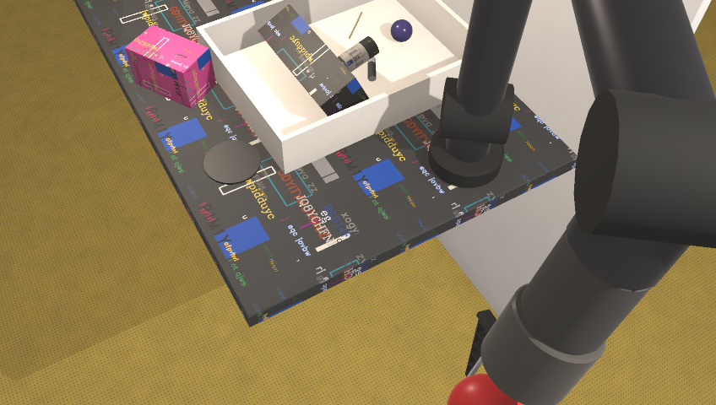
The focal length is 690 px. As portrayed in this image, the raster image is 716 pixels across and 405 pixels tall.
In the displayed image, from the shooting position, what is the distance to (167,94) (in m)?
1.14

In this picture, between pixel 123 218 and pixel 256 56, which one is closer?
pixel 256 56

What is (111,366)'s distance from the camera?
1.72 metres

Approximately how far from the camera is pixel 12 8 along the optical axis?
100.69 inches

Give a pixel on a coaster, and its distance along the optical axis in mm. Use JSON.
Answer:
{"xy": [232, 162], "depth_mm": 1064}

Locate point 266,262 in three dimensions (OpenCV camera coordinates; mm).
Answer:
(-128, 84, 960)

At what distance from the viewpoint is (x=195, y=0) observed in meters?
1.31

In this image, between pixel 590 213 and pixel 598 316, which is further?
pixel 598 316

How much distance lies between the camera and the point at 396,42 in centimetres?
124.7

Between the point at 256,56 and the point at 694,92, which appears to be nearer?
the point at 694,92

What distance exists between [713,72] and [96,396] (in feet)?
7.38

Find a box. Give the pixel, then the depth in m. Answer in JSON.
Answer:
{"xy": [312, 62], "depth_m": 1.093}

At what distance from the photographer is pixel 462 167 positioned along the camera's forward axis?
1029 mm

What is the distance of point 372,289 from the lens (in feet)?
6.13

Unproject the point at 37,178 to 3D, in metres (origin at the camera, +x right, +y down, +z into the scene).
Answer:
(-0.969, -0.073, 2.074)

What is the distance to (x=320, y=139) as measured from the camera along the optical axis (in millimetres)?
1045

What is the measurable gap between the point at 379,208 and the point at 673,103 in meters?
0.66

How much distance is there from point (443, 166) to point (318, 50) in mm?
278

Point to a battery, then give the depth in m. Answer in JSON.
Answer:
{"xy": [359, 53], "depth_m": 1.111}

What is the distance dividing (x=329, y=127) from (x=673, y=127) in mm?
702
